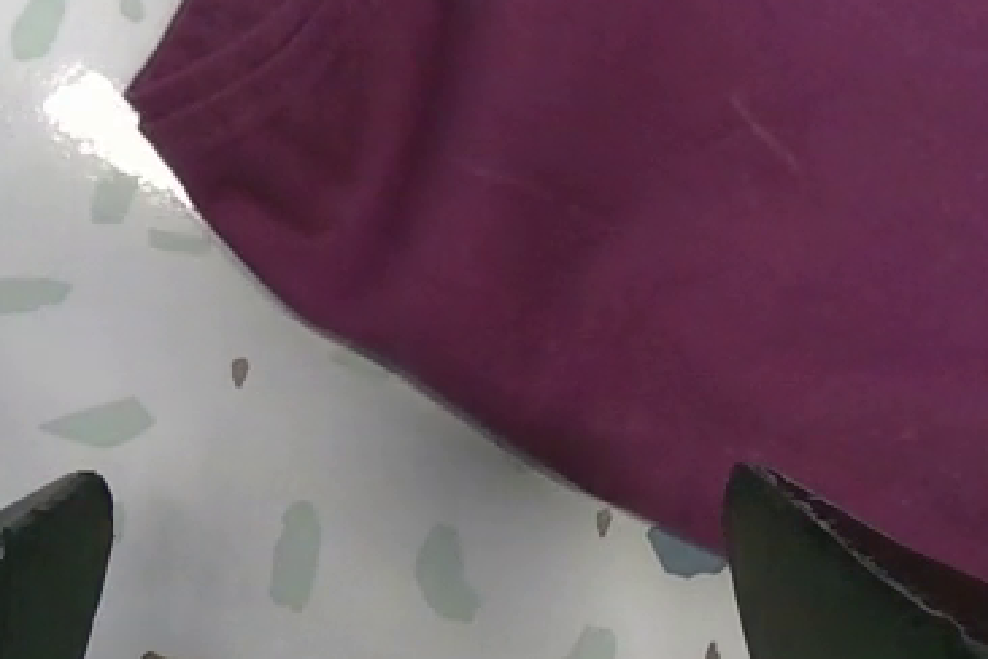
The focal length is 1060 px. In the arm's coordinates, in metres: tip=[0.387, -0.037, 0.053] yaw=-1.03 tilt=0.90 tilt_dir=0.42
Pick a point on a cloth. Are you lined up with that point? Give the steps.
Cloth: at (778, 63)
Spot straight below the gripper: (393, 461)
Error right in the picture ~ 0.072 m
Error up in the picture ~ 0.075 m
Picture right, in the arm's axes = (cos(yaw), sin(yaw)) = (cos(-1.03), sin(-1.03)) = (0.515, -0.857)
Picture up, in the arm's axes = (-sin(yaw), cos(yaw)) = (0.857, 0.515)
Move = error right * picture right + error up * picture up = 0.072 * (0.515, -0.857) + 0.075 * (0.857, 0.515) = (0.101, -0.023) m
New position = tip + move = (0.387, -0.037) + (0.101, -0.023) = (0.488, -0.060) m
Length of the move = sqrt(0.101**2 + (-0.023)**2) = 0.104 m
Lined up (within 0.02 m)? 0.104 >= 0.02, so no
